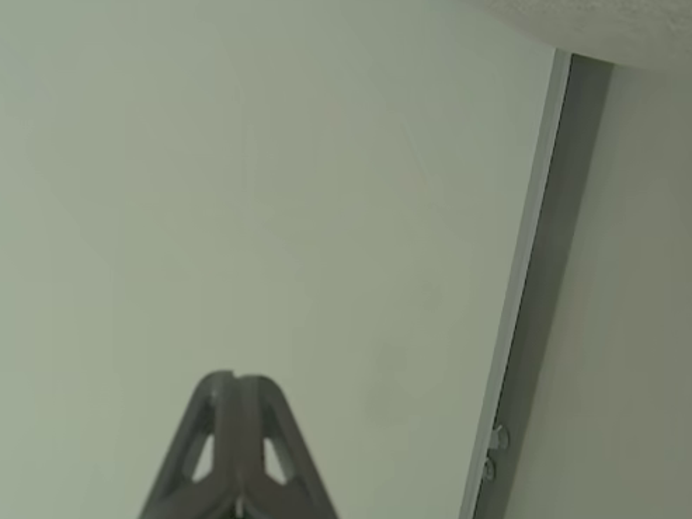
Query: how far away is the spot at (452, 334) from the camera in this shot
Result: 86.6 centimetres
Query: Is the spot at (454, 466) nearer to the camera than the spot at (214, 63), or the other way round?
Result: The spot at (214, 63)
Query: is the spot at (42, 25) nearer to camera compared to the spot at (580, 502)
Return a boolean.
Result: True
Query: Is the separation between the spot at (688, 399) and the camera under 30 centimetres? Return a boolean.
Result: False
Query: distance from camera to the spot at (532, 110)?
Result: 79.8 centimetres
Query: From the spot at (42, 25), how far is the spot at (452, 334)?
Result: 57.1 centimetres
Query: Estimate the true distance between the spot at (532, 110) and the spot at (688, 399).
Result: 33.0 centimetres
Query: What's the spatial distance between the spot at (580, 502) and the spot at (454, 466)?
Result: 15.9 centimetres
